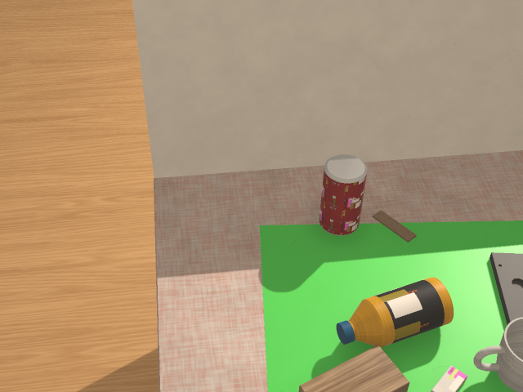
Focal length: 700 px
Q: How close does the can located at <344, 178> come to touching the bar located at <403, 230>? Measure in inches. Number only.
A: 1.0
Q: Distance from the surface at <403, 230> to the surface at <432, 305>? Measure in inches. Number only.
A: 8.1
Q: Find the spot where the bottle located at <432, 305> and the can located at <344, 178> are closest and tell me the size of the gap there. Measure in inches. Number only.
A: 6.1
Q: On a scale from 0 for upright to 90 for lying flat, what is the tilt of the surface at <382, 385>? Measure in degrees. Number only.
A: 90
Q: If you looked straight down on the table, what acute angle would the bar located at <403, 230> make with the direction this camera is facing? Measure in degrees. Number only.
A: 42
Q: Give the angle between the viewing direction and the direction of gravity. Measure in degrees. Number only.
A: 47
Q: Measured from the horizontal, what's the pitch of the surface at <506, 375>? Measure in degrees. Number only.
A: 82
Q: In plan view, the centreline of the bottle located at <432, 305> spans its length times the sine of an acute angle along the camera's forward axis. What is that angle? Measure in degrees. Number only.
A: 22
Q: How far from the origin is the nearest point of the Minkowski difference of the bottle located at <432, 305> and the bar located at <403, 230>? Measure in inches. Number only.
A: 4.6
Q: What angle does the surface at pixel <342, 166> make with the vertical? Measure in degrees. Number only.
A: 90
